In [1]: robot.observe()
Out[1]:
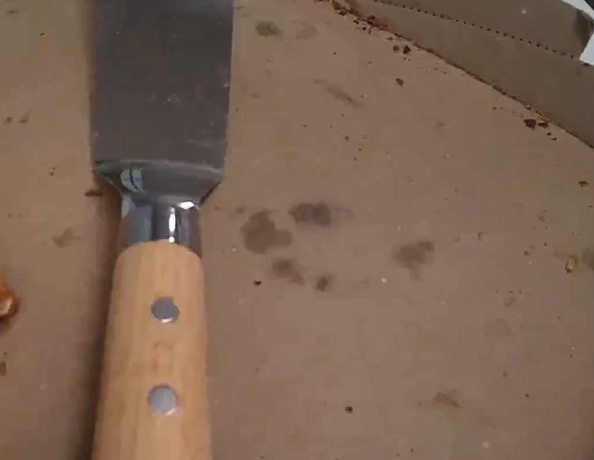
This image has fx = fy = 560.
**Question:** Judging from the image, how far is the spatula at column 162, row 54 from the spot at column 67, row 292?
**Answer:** 9.2 cm

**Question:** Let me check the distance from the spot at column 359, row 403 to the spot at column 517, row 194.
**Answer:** 10.2 cm

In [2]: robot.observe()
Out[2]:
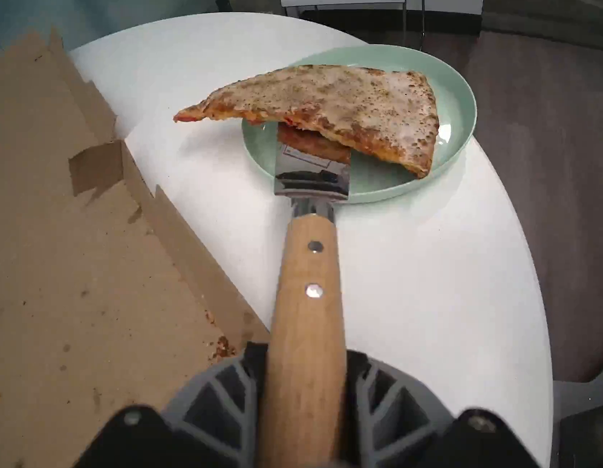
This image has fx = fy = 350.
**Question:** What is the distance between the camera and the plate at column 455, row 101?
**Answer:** 26.7 cm

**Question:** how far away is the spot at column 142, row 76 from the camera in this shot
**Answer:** 42.1 cm

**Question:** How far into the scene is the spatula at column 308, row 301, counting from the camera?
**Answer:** 12.3 cm

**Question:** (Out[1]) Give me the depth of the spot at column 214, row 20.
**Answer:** 20.5 cm

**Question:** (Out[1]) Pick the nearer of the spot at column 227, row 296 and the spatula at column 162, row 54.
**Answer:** The spot at column 227, row 296

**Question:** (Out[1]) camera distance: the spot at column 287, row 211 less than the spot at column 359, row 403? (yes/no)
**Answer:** No

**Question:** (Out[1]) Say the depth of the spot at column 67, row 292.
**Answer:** 14.4 cm

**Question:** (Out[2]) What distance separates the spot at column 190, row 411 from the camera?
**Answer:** 8.3 cm

